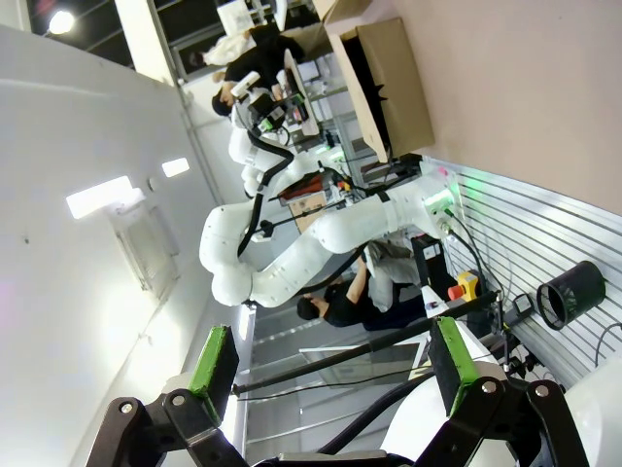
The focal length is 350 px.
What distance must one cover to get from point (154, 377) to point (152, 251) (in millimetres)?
1187

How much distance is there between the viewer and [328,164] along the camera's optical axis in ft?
7.962

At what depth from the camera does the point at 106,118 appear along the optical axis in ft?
9.112

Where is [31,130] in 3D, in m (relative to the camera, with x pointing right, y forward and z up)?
(-1.809, 1.696, 0.720)

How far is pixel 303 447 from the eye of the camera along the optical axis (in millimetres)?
2991

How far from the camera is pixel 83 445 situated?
139.2cm

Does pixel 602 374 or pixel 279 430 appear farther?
pixel 279 430

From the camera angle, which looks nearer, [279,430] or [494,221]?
[494,221]

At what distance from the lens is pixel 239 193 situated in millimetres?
5912

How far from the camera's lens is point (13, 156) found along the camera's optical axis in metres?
1.500

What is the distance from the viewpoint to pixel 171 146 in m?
4.379

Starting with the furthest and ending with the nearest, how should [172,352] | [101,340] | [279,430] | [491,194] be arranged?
[279,430], [172,352], [101,340], [491,194]

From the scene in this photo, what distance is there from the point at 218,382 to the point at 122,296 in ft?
8.697

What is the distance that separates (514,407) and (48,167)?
2.564 metres

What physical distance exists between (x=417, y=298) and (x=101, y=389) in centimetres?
258.5

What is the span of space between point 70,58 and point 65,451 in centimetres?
294.7

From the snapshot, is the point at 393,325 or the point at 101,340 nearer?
the point at 101,340

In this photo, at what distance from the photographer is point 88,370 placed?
1.719 m

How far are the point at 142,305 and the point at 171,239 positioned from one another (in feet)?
3.535

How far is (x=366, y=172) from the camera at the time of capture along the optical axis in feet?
8.027

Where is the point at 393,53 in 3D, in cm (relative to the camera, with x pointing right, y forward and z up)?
(14.1, 53.3, 32.2)

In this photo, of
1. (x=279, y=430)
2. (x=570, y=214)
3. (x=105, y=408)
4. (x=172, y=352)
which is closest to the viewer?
(x=570, y=214)

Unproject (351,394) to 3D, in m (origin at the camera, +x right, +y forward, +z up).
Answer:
(0.433, 3.505, -1.617)
